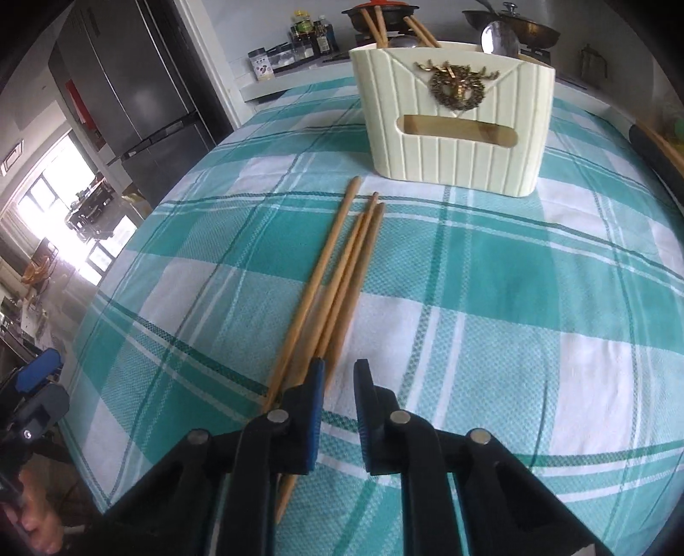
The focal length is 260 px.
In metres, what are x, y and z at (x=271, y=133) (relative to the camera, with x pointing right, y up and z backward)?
(-0.112, 0.276, -0.374)

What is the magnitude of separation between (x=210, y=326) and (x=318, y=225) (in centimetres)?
11.8

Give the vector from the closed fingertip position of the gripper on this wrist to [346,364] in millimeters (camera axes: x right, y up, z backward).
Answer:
(4, -2, -14)

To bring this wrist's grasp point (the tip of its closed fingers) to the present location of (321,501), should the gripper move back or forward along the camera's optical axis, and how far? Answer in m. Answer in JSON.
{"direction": "back", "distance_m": 0.026}

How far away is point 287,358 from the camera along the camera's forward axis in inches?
5.94

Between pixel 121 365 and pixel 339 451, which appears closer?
pixel 339 451

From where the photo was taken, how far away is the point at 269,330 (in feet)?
0.550

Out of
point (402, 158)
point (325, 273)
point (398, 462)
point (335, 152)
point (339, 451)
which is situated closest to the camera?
point (398, 462)

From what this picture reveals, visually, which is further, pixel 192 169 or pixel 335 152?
pixel 192 169

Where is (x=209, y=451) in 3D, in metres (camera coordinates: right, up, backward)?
(-0.036, -0.044, -0.058)

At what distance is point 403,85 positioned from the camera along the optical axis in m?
0.140

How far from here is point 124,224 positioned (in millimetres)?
2578

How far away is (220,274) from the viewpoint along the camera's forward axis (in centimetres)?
20.8

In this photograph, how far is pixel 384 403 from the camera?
0.285 ft

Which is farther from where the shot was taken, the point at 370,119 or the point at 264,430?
the point at 370,119

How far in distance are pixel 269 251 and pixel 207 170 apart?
27.4cm

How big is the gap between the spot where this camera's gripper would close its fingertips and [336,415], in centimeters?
2.7

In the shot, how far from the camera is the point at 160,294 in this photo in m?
0.218

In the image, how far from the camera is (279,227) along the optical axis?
0.727 feet

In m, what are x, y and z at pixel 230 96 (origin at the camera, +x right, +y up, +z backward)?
(-0.316, 0.587, -0.559)

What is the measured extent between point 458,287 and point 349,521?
0.148m

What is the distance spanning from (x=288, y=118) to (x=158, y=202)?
124.9 cm

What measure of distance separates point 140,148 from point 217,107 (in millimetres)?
626

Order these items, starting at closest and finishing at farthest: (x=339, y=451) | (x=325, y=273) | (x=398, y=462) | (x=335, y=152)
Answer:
(x=398, y=462)
(x=339, y=451)
(x=325, y=273)
(x=335, y=152)

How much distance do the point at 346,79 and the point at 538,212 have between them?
571 mm

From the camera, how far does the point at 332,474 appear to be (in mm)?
111

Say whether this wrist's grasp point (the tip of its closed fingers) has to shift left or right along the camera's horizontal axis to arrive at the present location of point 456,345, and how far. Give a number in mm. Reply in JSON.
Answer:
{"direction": "right", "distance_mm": 65}
